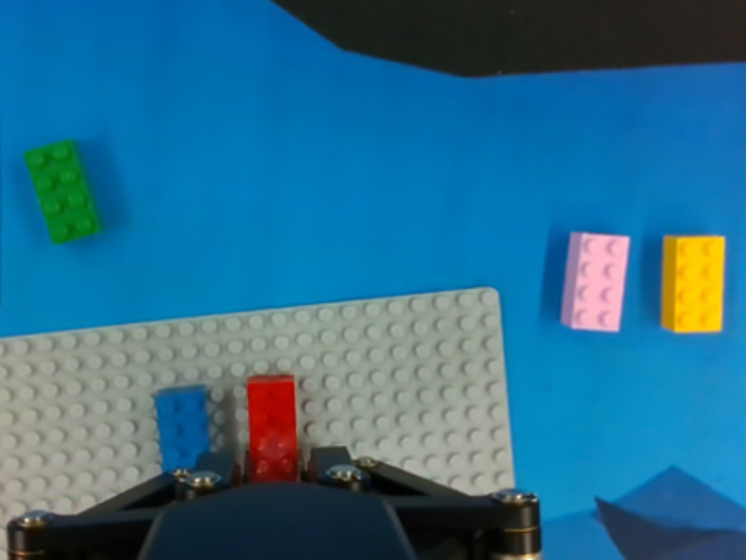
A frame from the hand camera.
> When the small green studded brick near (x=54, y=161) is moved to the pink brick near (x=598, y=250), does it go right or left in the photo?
right
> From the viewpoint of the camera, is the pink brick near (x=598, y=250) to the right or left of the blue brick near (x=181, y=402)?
right
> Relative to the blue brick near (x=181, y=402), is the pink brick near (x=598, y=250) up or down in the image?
up
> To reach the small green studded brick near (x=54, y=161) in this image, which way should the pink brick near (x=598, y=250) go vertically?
up
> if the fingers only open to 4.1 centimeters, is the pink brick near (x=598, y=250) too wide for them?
Nope.
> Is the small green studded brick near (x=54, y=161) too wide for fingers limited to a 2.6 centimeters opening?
Nope.
